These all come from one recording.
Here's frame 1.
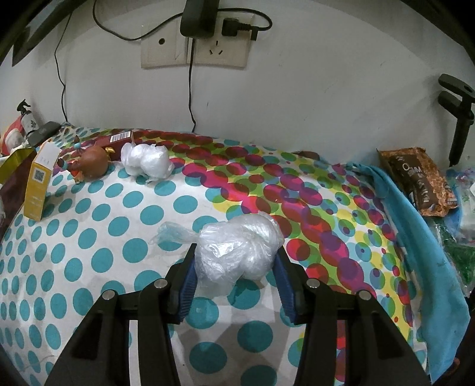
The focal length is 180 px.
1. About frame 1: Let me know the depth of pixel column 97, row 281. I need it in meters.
0.108 metres
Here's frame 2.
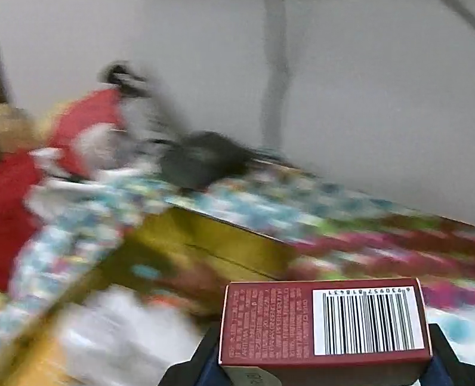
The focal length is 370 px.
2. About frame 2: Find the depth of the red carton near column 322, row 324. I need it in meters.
0.099 metres
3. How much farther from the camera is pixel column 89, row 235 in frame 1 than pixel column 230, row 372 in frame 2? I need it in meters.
0.036 metres
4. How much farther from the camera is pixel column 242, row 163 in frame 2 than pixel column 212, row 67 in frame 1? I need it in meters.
0.276 metres
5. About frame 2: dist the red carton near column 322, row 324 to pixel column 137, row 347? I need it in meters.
0.154 metres
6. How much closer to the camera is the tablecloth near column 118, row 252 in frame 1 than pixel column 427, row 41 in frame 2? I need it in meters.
0.141 metres
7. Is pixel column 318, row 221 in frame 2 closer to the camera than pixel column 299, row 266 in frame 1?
No
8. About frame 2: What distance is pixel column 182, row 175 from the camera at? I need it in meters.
0.469 metres
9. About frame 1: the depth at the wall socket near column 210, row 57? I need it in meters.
0.190 metres
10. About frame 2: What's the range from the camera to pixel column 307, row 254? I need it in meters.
0.332 metres
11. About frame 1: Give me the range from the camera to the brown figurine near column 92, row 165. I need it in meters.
0.169 metres
